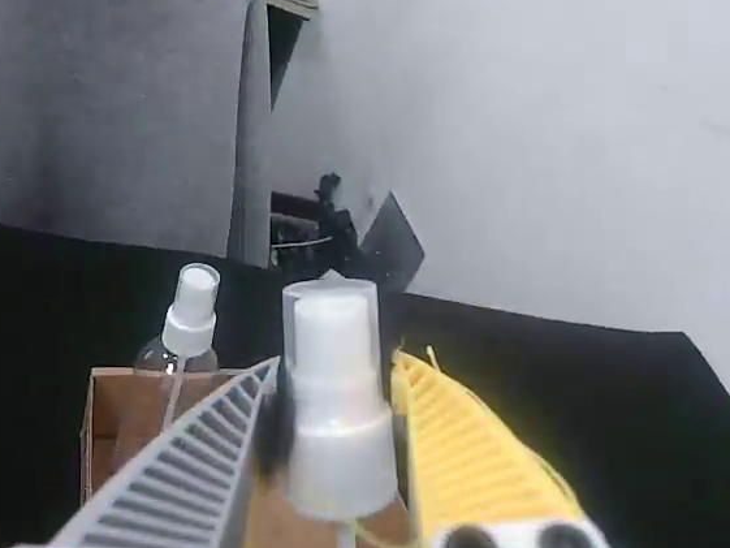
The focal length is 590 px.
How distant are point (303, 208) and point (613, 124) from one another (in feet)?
3.70

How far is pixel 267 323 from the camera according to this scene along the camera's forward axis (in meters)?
0.48

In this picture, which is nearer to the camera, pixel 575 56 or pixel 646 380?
pixel 646 380

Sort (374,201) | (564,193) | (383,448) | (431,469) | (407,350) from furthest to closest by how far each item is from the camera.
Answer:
(374,201) > (564,193) > (407,350) > (383,448) > (431,469)

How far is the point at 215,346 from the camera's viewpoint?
43.9cm

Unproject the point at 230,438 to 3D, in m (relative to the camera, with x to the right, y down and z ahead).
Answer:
(-0.023, 0.028, 0.102)

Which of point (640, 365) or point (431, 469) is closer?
point (431, 469)

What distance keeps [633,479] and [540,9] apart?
0.91 m

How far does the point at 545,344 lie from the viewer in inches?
24.58

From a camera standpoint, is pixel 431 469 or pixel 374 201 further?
pixel 374 201

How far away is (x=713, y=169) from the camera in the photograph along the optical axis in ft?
2.64

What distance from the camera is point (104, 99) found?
512mm

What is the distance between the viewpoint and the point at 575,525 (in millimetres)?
80

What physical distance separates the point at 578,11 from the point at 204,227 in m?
0.80

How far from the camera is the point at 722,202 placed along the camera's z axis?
2.592 ft

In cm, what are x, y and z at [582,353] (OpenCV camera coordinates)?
(23.3, 8.5, 63.9)

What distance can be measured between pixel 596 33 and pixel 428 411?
3.471ft

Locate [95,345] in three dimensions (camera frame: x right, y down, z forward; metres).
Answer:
(-0.179, 0.048, 0.395)

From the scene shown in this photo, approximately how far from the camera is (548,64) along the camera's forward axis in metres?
1.09

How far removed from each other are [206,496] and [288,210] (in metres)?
1.82

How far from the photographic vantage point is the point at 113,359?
15.45 inches

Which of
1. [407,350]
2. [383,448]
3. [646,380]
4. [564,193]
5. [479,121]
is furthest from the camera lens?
[479,121]

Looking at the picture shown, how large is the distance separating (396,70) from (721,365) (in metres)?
1.08
